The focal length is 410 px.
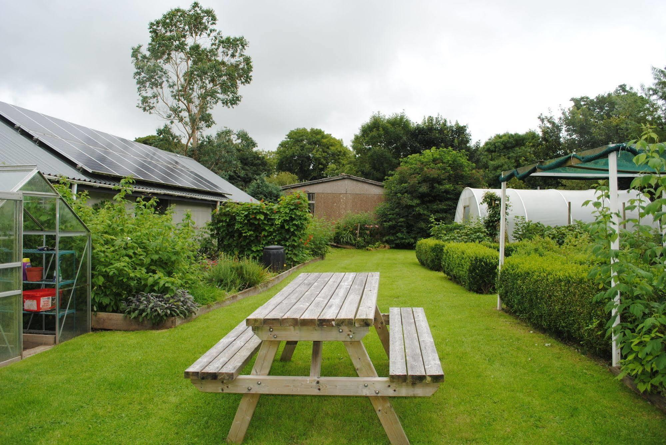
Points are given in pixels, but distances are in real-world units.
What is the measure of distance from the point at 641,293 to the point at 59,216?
623 cm

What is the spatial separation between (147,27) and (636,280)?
96.2 ft

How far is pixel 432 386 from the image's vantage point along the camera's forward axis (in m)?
2.57

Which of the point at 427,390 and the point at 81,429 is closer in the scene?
the point at 427,390

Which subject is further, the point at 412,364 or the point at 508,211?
the point at 508,211

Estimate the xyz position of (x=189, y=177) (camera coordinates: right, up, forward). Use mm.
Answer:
(-5526, 1735, 15789)

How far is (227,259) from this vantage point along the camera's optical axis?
32.6 feet

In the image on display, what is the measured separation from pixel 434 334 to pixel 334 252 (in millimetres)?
13217

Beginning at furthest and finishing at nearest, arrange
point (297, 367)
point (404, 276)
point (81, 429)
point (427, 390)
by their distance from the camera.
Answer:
point (404, 276) > point (297, 367) > point (81, 429) > point (427, 390)

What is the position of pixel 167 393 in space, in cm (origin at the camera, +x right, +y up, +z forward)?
(-148, -154, 366)

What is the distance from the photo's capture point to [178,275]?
630cm

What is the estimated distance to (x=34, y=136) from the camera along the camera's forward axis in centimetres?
1074

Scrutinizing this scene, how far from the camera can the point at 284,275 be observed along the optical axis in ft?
35.4

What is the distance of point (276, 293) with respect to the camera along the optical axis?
880cm

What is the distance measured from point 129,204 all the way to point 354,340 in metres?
11.2

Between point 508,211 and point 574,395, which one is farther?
point 508,211

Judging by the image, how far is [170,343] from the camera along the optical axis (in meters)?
5.10

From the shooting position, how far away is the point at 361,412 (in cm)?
330

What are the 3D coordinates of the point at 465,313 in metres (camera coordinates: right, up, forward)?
(2.13, -1.47, 6.57)

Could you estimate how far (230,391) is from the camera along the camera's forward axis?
2.72 metres

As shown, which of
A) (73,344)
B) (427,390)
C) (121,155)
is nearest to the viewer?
(427,390)

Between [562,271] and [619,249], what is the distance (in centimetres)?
96

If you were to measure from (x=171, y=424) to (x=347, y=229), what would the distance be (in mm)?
18093
